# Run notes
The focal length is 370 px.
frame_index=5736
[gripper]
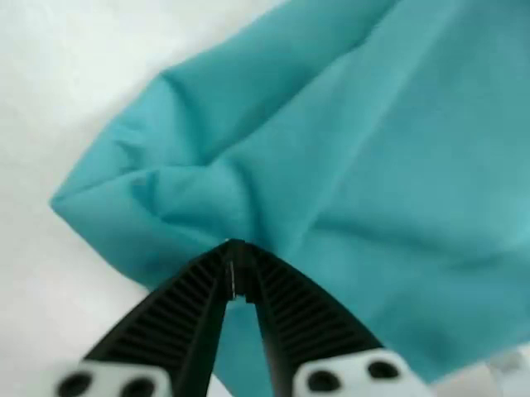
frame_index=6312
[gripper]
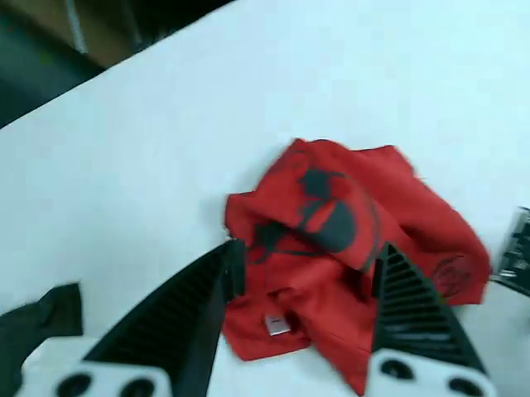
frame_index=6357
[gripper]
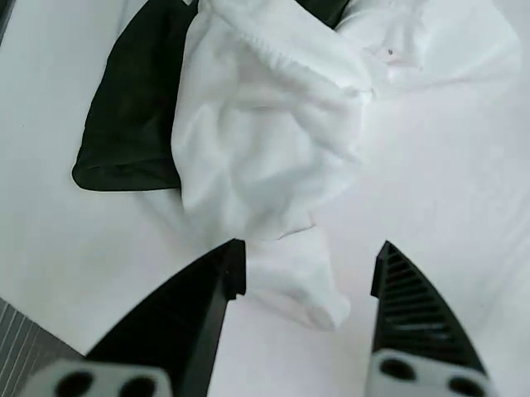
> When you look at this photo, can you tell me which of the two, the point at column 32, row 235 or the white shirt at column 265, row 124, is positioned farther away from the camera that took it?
The point at column 32, row 235.
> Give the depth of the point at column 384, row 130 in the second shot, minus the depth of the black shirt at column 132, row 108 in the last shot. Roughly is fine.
0.08 m.
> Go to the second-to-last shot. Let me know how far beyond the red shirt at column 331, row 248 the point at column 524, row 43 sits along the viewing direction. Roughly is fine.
0.05 m.
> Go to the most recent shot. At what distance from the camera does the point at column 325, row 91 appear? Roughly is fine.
0.18 m.
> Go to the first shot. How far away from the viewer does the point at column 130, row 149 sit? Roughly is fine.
0.13 m.
